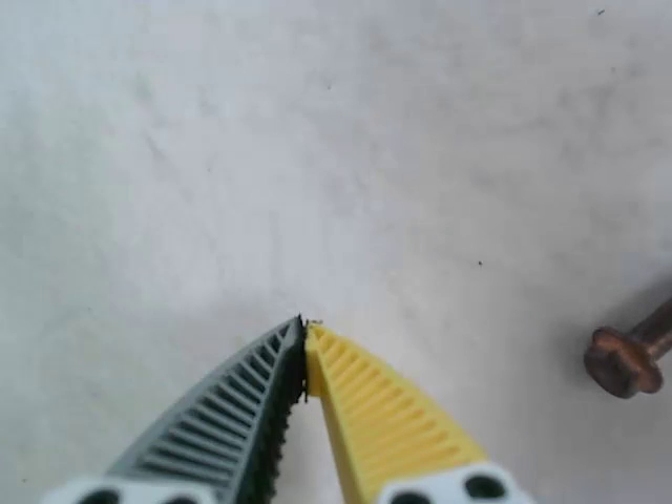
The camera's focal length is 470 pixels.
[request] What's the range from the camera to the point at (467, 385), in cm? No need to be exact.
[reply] ~14 centimetres
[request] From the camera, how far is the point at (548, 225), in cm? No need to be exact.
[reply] ~15 centimetres
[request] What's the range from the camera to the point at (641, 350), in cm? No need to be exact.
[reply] ~13 centimetres
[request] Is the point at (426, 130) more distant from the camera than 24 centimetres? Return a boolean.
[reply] False
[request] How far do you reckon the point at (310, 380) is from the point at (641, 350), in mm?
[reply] ~89 millimetres
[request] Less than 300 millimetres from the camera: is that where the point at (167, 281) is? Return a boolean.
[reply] True
